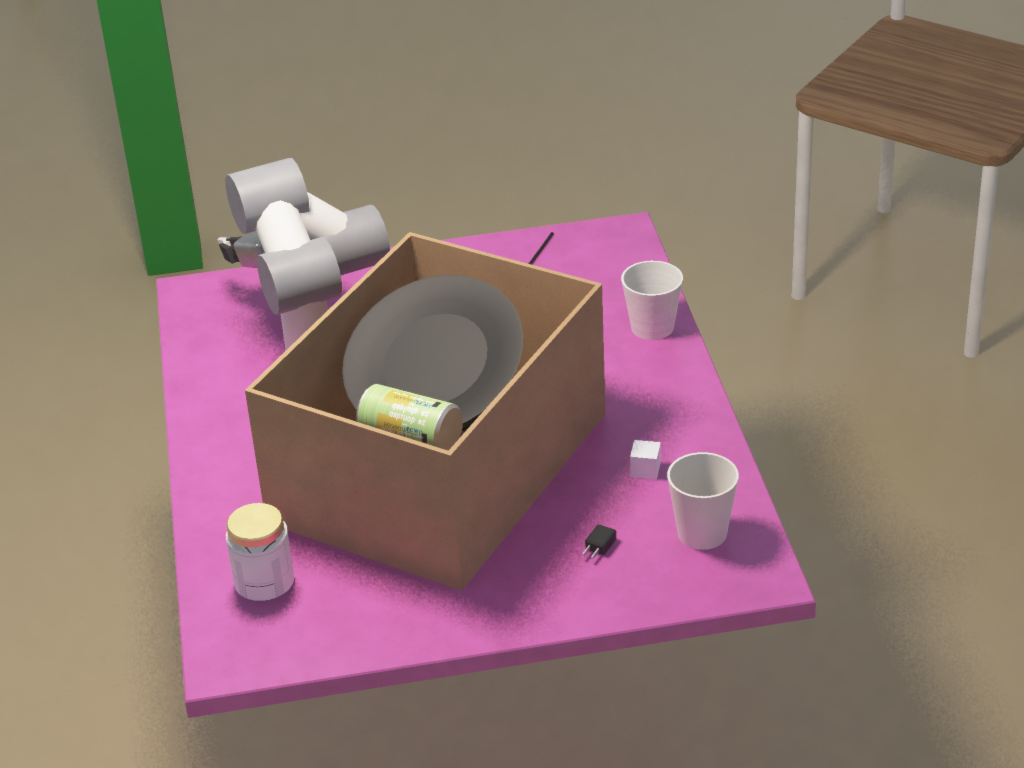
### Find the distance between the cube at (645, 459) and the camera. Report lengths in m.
about 2.76 m

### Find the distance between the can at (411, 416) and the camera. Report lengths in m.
about 2.59 m

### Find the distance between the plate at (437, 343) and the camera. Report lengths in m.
about 2.74 m

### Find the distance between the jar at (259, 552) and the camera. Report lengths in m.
about 2.57 m

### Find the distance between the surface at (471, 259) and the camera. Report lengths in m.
about 2.85 m

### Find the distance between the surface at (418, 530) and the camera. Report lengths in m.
about 2.60 m

